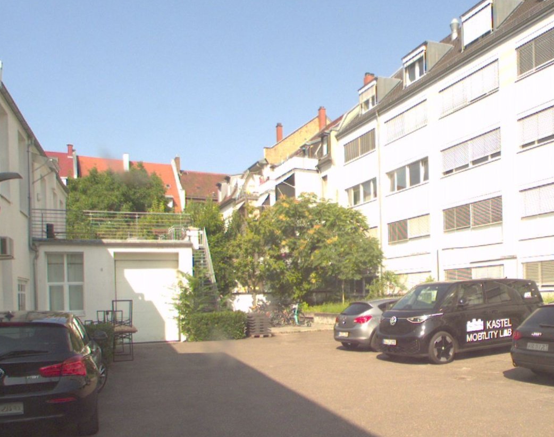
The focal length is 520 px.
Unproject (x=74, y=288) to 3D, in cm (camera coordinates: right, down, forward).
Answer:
(-769, 283, 2143)

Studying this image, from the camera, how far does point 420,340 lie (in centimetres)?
1072

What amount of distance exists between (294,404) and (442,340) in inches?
202

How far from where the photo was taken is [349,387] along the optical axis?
8268mm

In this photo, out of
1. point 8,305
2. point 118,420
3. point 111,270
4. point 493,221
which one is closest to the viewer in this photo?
point 118,420

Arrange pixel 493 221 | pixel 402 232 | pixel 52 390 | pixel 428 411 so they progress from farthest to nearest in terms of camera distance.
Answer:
pixel 402 232 → pixel 493 221 → pixel 428 411 → pixel 52 390

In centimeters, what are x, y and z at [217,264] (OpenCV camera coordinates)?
(-342, 287, 3280)

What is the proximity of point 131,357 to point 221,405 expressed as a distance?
803 centimetres

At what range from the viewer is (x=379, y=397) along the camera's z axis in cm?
740

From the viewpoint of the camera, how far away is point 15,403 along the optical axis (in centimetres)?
539

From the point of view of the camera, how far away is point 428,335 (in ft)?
35.6

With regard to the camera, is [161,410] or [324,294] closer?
[161,410]

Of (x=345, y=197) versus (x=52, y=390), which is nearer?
(x=52, y=390)

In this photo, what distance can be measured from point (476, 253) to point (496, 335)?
41.8 feet

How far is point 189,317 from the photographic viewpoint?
20.6 m

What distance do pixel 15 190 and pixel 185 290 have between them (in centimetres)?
650

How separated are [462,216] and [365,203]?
7.88 metres

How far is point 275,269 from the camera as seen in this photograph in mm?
28674

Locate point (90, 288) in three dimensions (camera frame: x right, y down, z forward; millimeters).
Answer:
(-6929, 2753, 20870)

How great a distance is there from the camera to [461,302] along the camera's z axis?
11.2m

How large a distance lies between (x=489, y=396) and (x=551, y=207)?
50.3ft

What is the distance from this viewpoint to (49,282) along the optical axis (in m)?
21.1

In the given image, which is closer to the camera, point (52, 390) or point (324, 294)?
point (52, 390)
